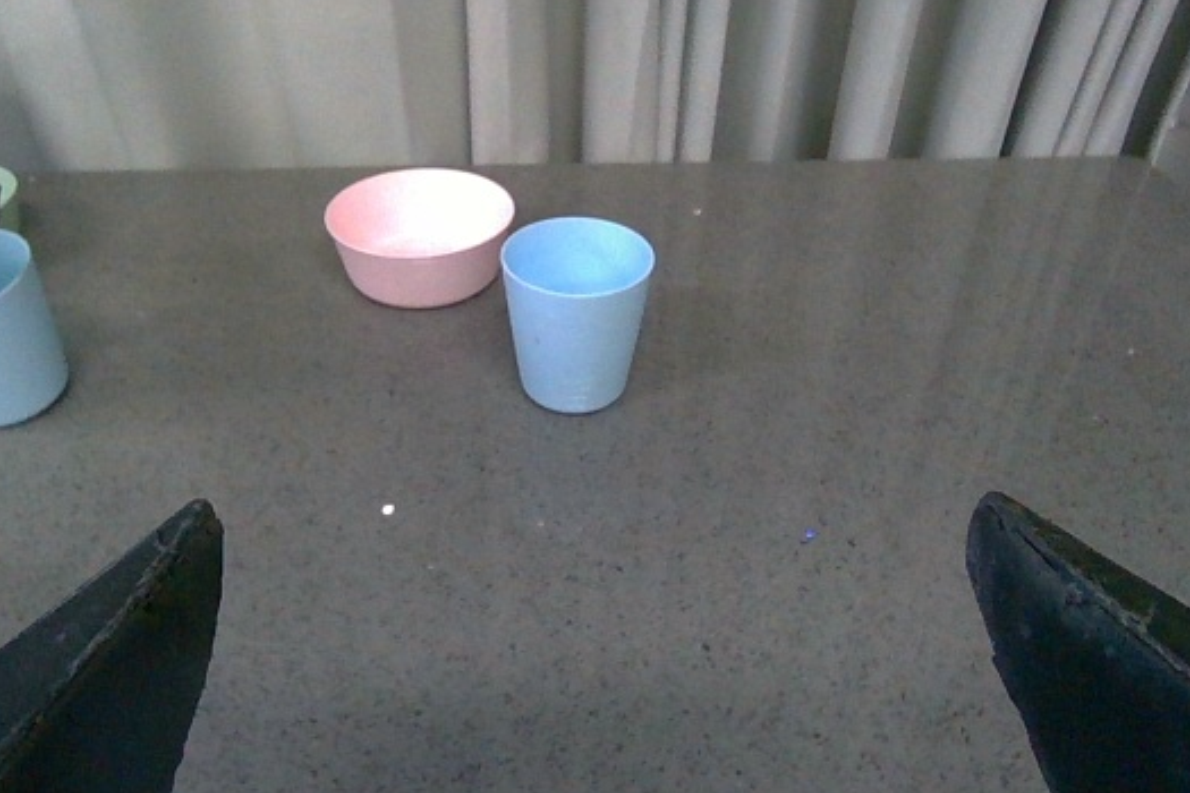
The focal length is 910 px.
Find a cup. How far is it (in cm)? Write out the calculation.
Pixel: (574, 273)
Edge pixels: (578, 218), (578, 413)
Size in pixels = 413 - 218 = 195 px
Actual size ≈ 10.5 cm
Distance from the camera = focal length · actual size / size in pixels = 910 · 10.5 / 195 = 49.0 cm
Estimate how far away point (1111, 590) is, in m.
0.081
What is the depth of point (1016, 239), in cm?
63.7
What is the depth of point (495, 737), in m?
0.327
